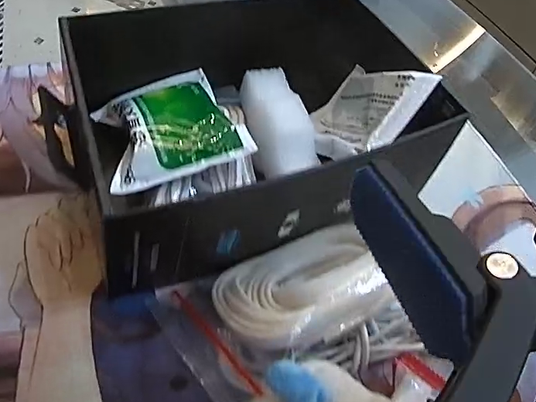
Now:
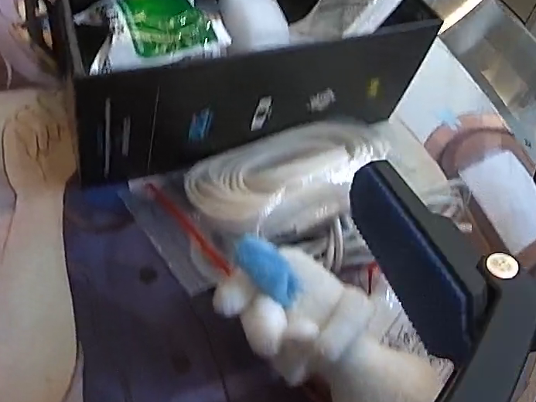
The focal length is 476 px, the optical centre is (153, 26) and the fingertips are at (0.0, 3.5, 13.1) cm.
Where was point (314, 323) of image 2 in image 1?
out of view
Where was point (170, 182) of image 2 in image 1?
[196, 290]
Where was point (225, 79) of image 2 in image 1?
[254, 202]
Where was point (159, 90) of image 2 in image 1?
[188, 218]
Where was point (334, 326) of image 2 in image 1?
out of view
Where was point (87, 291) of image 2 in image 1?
out of view
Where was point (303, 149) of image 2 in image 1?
[330, 256]
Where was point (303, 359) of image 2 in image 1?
out of view
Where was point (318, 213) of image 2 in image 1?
[345, 324]
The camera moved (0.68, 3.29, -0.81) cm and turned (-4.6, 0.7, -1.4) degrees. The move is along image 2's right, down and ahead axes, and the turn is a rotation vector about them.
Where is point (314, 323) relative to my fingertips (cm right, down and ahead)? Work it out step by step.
Match in image 1: out of view, so can't triangulate
Depth: about 11.8 cm
Right of the camera: about 4.9 cm
Down from the camera: about 9.0 cm
From the fingertips = (right, down, depth) - fingertips = (4.9, 9.0, 11.8) - (0.0, 3.5, 13.1) = (4.9, 5.5, -1.3) cm
Would the fingertips close on that exact spot? no
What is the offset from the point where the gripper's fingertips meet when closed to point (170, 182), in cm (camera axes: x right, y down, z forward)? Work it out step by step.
Match in image 1: (196, 290)
Lens distortion: too large to triangulate
Depth: about 20.9 cm
Right of the camera: about 0.8 cm
Down from the camera: about 7.1 cm
From the fingertips = (right, down, depth) - fingertips = (0.8, 7.1, 20.9) - (0.0, 3.5, 13.1) = (0.8, 3.6, 7.8) cm
Would the fingertips close on that exact spot? no
